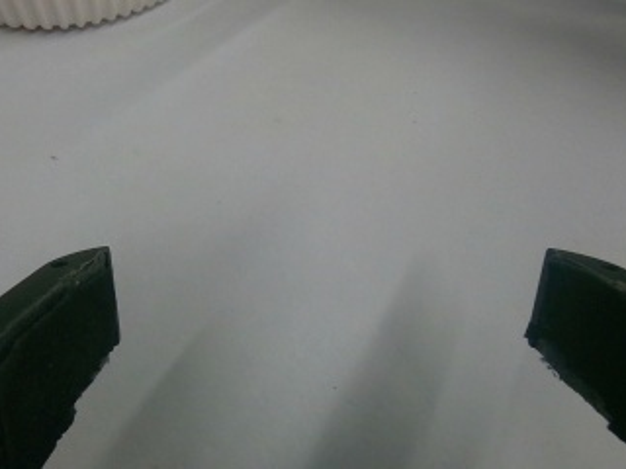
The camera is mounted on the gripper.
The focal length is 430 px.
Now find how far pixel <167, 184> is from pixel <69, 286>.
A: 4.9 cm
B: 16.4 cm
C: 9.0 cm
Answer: C
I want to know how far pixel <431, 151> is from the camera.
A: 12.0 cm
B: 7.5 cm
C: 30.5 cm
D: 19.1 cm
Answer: D
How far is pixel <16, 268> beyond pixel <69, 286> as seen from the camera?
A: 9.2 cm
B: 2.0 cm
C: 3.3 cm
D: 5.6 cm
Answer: D
